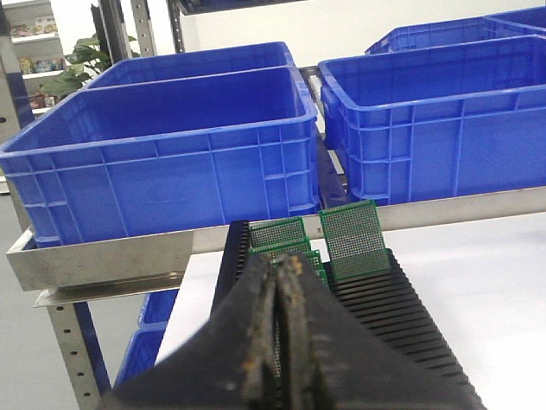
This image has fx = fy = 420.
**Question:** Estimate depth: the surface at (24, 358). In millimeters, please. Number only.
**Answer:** 1653

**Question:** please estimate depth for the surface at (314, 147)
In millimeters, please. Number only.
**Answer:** 577

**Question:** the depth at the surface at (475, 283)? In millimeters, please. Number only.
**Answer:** 462

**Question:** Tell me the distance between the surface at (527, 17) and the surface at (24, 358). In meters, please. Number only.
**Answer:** 1.993

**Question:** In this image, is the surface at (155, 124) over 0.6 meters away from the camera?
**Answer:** Yes.

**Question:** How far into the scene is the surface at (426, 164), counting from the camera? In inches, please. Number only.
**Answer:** 22.7

